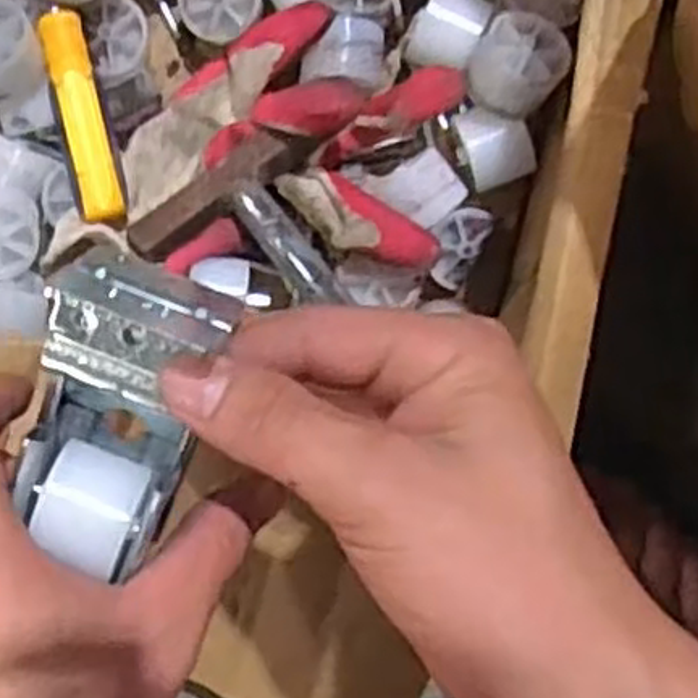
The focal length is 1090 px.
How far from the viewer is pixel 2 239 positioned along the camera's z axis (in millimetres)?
442

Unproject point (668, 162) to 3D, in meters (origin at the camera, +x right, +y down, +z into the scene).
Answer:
(0.130, -0.077, 0.477)

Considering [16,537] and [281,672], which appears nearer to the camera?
[16,537]

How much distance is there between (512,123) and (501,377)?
0.215 m

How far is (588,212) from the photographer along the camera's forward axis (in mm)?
383

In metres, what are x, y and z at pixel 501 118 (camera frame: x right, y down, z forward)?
(0.060, -0.093, 0.454)

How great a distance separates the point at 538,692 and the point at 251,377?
97 millimetres

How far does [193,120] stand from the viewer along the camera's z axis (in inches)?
18.74

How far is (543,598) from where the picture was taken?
0.805 feet

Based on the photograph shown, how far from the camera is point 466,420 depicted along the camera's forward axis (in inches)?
10.26

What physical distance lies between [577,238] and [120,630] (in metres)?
0.201

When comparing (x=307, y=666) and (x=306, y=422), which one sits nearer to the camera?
(x=306, y=422)

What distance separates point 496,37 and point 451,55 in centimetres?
2.5

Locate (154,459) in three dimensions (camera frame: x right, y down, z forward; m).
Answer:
(-0.059, 0.033, 0.325)

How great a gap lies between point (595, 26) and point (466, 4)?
96 mm

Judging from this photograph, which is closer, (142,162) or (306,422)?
(306,422)

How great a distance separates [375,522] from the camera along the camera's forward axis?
24.5cm

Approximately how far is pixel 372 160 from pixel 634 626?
28.8 cm

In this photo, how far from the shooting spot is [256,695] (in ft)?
1.471

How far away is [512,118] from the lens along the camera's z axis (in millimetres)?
451

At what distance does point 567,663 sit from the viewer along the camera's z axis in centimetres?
24.5
